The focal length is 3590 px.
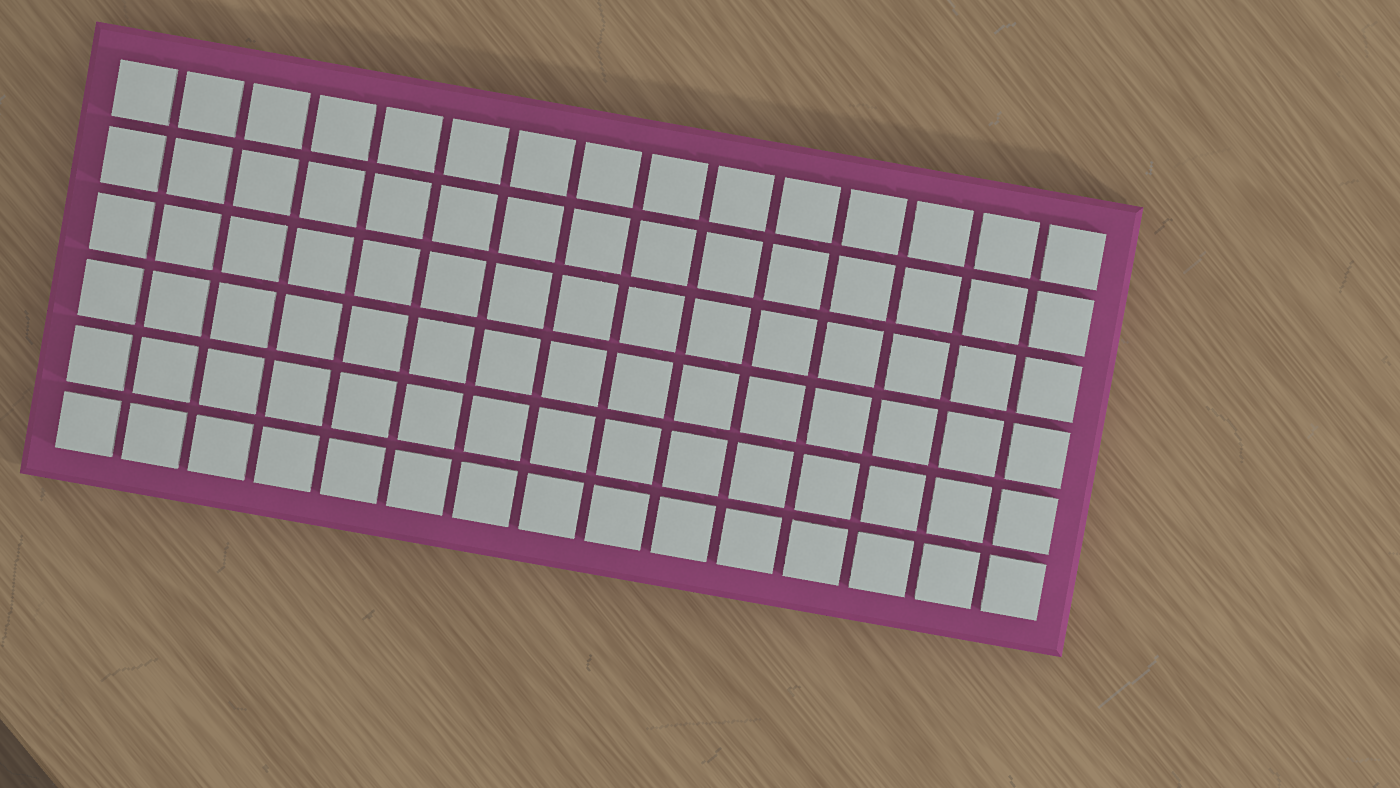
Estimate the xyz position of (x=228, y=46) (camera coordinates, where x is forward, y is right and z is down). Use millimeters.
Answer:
(1016, -133, -98)

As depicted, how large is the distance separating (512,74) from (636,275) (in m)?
0.070

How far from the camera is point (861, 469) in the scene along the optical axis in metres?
1.019

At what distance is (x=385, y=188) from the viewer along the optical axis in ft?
3.324

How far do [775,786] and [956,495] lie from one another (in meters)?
0.101

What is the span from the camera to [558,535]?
40.04 inches

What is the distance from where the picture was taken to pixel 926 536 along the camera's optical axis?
102.0cm

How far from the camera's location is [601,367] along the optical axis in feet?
3.330

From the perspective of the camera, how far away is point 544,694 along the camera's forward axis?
1.036 metres

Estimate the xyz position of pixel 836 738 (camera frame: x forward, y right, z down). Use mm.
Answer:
(1037, 39, 99)

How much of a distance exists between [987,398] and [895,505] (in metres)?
0.040

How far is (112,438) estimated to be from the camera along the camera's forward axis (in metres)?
1.016

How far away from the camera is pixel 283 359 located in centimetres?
101.8

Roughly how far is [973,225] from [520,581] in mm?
165

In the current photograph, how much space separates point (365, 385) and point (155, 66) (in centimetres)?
10.7

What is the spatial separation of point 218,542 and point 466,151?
135 millimetres

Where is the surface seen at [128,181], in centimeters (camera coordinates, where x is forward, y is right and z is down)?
(101.3, -16.1, -6.0)

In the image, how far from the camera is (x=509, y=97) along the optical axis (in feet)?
3.334
